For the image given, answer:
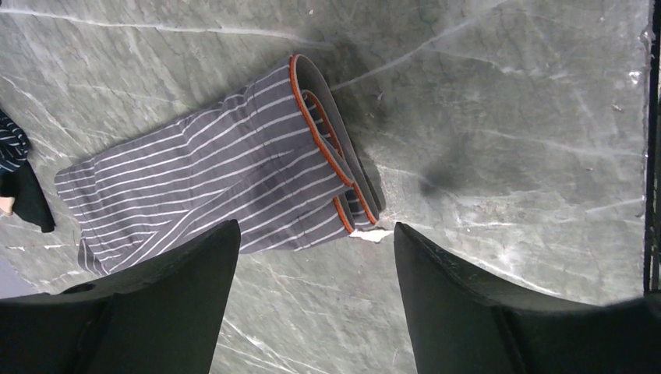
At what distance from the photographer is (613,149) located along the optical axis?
12.0cm

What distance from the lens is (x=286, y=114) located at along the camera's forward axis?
130mm

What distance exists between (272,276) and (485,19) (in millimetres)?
199

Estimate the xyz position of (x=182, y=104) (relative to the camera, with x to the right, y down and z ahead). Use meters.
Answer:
(-0.085, -0.050, 0.195)

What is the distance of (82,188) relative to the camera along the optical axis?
9.86 inches

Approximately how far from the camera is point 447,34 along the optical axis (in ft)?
0.41

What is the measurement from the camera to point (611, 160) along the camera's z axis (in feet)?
0.40

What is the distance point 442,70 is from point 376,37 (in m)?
0.03

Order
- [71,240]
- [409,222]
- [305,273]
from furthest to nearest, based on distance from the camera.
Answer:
1. [71,240]
2. [305,273]
3. [409,222]

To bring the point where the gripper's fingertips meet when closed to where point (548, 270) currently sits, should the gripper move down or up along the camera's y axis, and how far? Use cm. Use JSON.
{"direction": "down", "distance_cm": 2.0}

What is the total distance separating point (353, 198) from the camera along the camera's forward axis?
16.3cm

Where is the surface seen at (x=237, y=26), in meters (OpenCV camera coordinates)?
(-0.043, -0.076, 0.156)

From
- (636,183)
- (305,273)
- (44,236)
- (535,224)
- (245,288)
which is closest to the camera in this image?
(636,183)

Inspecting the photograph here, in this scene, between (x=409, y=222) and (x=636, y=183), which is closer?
(x=636, y=183)

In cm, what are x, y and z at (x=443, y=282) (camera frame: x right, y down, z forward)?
(2.9, 2.3, 8.4)

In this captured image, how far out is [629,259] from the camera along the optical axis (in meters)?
0.14

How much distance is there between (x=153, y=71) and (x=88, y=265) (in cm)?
19.0

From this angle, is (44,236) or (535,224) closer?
(535,224)

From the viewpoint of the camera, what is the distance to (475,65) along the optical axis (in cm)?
12.5

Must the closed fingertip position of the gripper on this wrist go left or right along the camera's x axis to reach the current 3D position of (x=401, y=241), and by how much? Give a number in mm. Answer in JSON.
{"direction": "right", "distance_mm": 34}

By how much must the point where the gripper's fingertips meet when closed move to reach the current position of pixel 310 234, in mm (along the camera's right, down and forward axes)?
(-3, 4, 10)

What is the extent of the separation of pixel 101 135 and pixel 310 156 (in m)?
0.20

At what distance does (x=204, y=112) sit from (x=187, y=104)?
0.04 metres

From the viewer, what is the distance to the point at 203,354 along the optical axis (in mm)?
108

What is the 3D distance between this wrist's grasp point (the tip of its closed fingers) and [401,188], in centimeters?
4.7

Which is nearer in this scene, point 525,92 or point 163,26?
point 525,92

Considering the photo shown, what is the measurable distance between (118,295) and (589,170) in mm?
156
